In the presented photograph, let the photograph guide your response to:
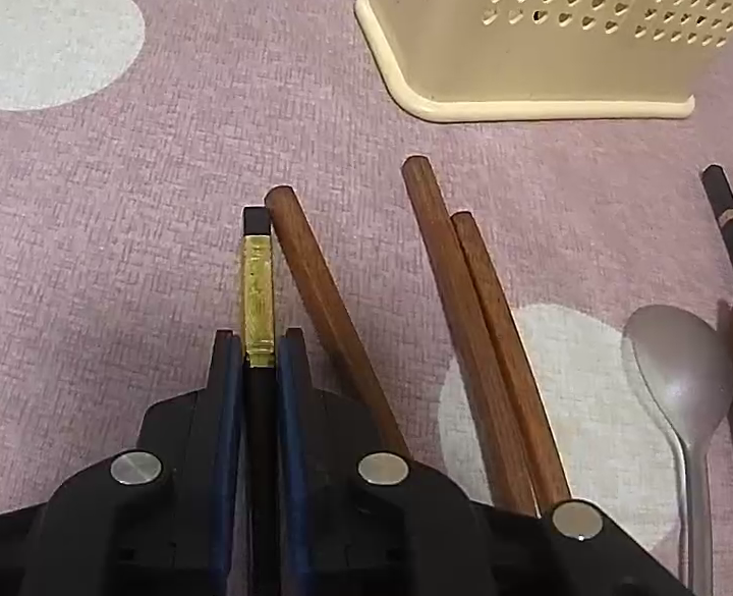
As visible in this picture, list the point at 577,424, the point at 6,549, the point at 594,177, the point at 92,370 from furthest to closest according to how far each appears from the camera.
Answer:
the point at 594,177, the point at 577,424, the point at 92,370, the point at 6,549

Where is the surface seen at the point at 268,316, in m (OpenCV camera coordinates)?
(-0.021, 0.004, 0.131)

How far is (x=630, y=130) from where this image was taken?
20.2 cm

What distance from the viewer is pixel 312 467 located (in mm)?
81

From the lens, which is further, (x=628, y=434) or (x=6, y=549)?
(x=628, y=434)

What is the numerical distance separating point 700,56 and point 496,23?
0.09 metres

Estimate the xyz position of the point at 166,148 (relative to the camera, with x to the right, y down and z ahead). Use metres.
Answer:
(-0.052, -0.039, 0.153)

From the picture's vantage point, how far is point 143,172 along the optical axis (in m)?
0.15

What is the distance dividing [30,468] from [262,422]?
49 millimetres

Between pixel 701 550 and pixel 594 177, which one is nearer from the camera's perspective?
pixel 701 550

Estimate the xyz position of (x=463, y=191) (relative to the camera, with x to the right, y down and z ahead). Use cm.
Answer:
(2.7, -2.9, 16.9)

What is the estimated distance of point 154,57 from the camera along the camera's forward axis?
0.17 meters

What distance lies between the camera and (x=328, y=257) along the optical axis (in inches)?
5.88

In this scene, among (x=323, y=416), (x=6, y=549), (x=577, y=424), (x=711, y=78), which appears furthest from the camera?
(x=711, y=78)

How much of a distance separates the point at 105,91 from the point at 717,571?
8.37 inches

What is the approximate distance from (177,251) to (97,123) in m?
0.05

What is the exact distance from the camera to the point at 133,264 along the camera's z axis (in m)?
0.14

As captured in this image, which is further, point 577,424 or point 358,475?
point 577,424

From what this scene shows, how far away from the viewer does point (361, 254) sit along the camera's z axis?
152mm

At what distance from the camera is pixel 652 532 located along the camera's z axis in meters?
0.14

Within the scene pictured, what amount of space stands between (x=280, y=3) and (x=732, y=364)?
7.23 inches

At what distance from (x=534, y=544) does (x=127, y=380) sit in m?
0.09

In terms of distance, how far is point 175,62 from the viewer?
0.17 m
